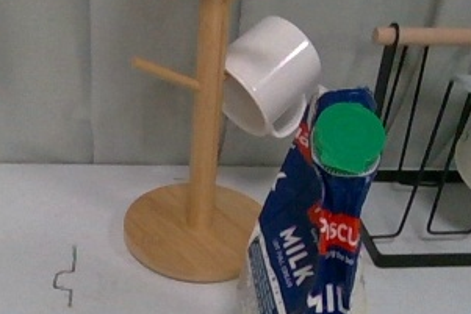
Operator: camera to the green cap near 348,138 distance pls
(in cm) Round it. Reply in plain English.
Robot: 27 cm, roughly.
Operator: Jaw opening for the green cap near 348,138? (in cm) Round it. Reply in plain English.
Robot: Close to 3 cm.
